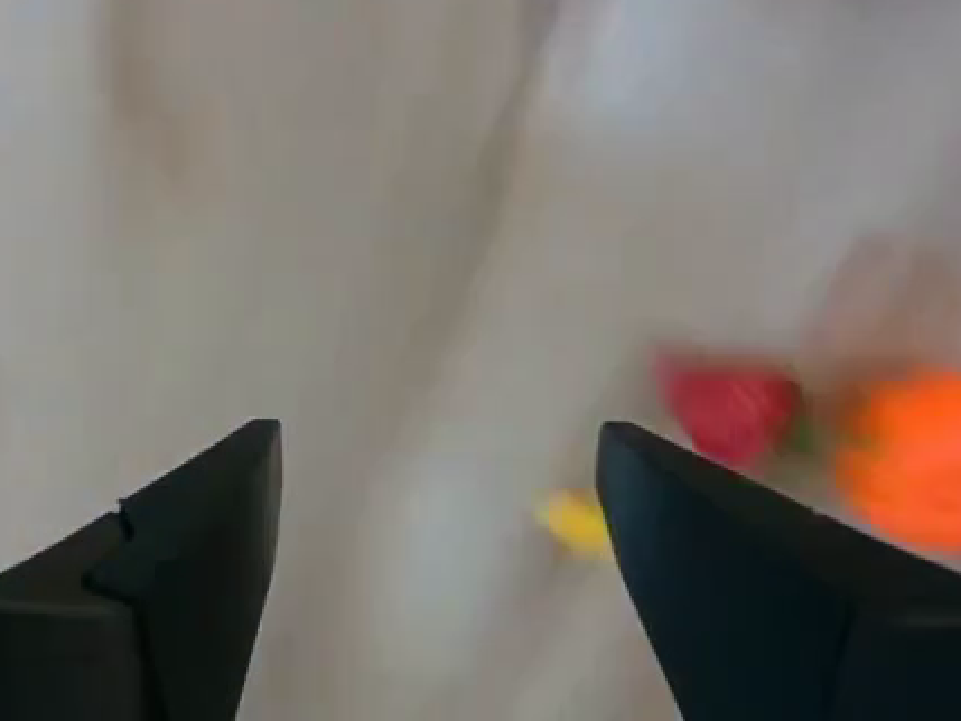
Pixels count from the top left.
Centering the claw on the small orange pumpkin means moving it 13.7 cm to the right and 3.9 cm down.
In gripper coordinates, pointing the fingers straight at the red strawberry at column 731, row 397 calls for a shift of 9.1 cm to the right and 3.4 cm down.
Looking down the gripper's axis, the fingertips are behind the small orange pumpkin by 6.3 cm.
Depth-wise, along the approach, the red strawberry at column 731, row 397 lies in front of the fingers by 9.0 cm.
